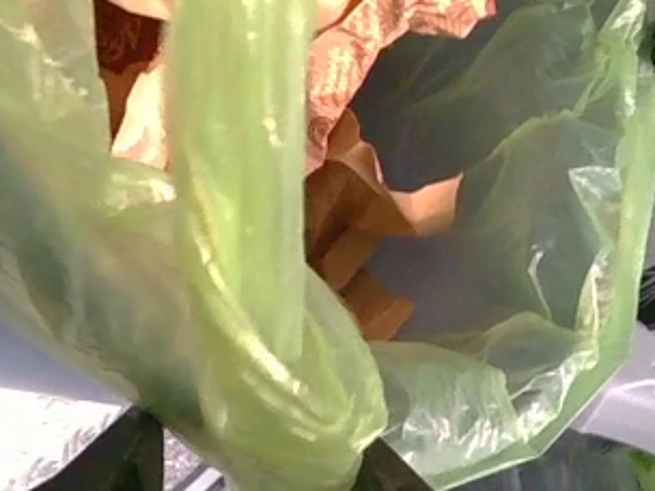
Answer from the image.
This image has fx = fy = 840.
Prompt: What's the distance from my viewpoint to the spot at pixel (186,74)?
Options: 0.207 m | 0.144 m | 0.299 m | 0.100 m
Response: 0.100 m

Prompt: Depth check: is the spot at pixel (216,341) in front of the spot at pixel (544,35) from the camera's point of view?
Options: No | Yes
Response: Yes

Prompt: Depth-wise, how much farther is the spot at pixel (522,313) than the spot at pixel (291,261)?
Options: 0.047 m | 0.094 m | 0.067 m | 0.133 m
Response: 0.133 m

